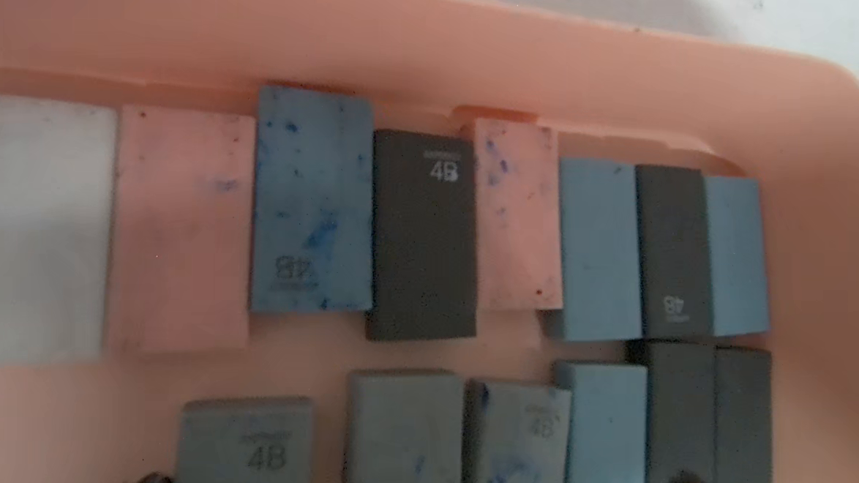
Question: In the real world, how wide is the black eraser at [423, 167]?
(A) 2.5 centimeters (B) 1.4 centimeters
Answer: A

